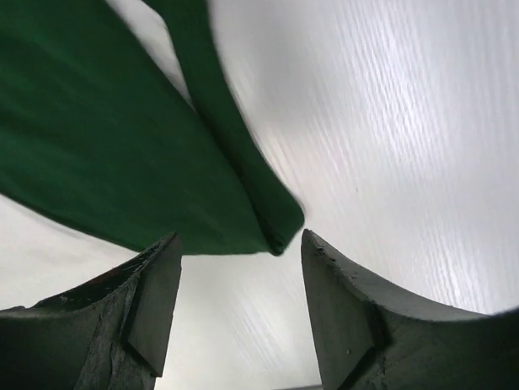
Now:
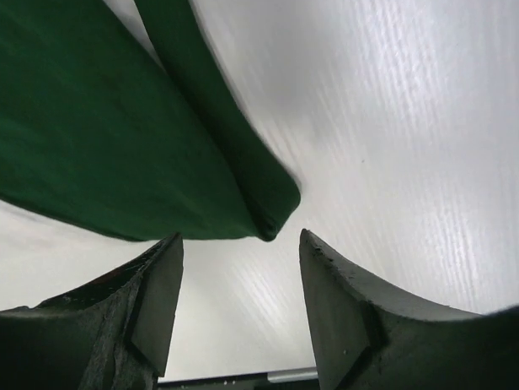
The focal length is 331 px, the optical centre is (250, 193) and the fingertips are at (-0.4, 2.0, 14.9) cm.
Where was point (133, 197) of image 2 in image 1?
[163, 215]
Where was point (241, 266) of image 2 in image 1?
[251, 282]
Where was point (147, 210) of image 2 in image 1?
[174, 227]
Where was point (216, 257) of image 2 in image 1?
[229, 273]
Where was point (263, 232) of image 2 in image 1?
[273, 247]
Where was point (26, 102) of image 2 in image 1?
[78, 134]
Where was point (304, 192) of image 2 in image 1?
[307, 215]
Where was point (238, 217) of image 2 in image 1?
[251, 233]
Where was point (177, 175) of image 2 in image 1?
[201, 196]
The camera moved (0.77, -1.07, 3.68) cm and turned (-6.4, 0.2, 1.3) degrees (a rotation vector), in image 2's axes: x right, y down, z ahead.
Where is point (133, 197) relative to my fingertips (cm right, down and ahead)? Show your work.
In image 1: (163, 215)
Lens distortion: small
Corrected for the turn = (163, 215) rotated by (6.4, -0.2, -1.3) degrees = (162, 180)
Shift in x = 162 − 133 = 29 px
Pixels from centre = 162 − 250 = -88 px
Depth = (focal length × move right − pixels from centre × move ahead) / shift = (331 × 0.77 − (-88) × 3.68) / 29 = (254.87 − (-323.84)) / 29 = 578.71 / 29 = 20.0 cm
Right of the camera = (x − centre x) × depth / focal length = (133 − 250) × 20.0 / 331 = -7.1 cm
Down from the camera = (y − centre y) × depth / focal length = (197 − 193) × 20.0 / 331 = 0.2 cm
From the fingertips = (right, down, depth) − fingertips = (-7.1, 0.2, 20.0) − (-0.4, 2.0, 14.9) = (-6.7, -1.8, 5.1) cm
Is that point where the fingertips would close? no
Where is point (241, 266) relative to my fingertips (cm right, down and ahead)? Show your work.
In image 1: (251, 282)
Lens distortion: small
Corrected for the turn = (251, 282) rotated by (6.4, -0.2, -1.3) degrees = (251, 243)
Shift in y = 243 − 266 = -23 px
Pixels from centre = 243 − 193 = 50 px
Depth = (focal length × move down − pixels from centre × move ahead) / shift = (331 × (-1.07) − 50 × 3.68) / (-23) = (-354.17 − 184) / (-23) = -538.17 / (-23) = 23.4 cm
Right of the camera = (x − centre x) × depth / focal length = (241 − 250) × 23.4 / 331 = -0.6 cm
Down from the camera = (y − centre y) × depth / focal length = (266 − 193) × 23.4 / 331 = 5.2 cm
From the fingertips = (right, down, depth) − fingertips = (-0.6, 5.2, 23.4) − (-0.4, 2.0, 14.9) = (-0.2, 3.2, 8.5) cm
Is that point where the fingertips would close? no
